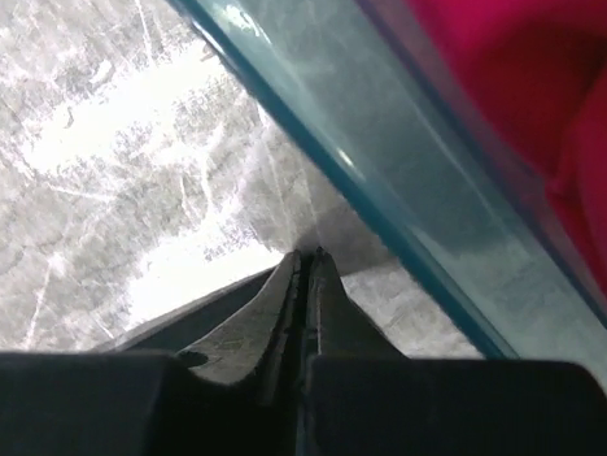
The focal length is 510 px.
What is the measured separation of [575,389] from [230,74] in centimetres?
11.3

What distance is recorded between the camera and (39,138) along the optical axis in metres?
0.140

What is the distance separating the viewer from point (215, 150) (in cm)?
13.7

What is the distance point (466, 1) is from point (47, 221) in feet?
0.423

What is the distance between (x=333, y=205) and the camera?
141 millimetres

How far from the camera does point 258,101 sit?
0.130 metres

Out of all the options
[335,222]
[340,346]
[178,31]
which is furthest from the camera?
[335,222]

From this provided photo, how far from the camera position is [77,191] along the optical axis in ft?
0.483

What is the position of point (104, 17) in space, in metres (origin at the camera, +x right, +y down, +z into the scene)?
(-0.049, -0.051, 0.123)

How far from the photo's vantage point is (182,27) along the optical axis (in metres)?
0.123

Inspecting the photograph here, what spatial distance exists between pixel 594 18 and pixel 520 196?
0.161ft

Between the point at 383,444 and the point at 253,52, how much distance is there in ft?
0.361

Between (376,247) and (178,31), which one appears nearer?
(178,31)

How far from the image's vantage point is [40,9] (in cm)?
12.4

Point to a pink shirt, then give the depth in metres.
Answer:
(577, 50), 0.106 metres

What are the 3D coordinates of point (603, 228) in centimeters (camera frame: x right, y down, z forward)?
(6.6, 0.0, 10.9)

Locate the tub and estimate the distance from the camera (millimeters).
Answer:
(330,88), 126 millimeters

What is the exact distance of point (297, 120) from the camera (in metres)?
0.131

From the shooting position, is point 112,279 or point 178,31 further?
point 112,279
